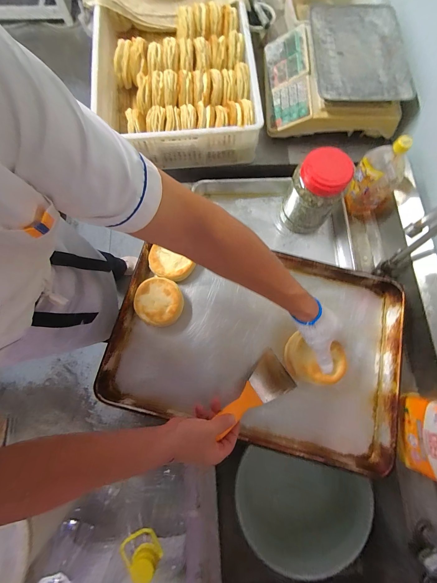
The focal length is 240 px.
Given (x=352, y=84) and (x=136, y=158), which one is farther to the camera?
(x=352, y=84)

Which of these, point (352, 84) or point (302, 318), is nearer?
point (302, 318)

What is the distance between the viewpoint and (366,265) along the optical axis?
2.158ft

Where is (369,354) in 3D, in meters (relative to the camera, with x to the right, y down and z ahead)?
(0.351, 0.147, 0.566)

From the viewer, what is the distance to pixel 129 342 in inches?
22.47

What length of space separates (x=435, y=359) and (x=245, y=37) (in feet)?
3.173

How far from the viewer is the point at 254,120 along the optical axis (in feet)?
2.013

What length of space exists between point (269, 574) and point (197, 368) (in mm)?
670

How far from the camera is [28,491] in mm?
326

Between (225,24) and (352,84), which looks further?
(225,24)

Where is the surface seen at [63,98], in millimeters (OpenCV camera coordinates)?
(-127, -158, 199)

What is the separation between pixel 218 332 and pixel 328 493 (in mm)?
525

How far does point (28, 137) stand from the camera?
0.187 meters

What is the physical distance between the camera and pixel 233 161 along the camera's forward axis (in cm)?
68.7

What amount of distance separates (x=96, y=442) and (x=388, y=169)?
0.836m

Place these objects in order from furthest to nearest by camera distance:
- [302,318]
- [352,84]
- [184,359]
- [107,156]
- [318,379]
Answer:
[352,84], [184,359], [318,379], [302,318], [107,156]

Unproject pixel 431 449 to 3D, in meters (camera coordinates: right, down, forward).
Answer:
(0.405, 0.300, 0.462)

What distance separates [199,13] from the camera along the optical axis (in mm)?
714

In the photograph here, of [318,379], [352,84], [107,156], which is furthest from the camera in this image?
[352,84]

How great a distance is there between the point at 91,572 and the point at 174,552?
37.2 centimetres

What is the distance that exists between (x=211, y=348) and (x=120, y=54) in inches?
33.49

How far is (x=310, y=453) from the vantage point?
476 mm

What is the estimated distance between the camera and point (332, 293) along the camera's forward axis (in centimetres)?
57.3
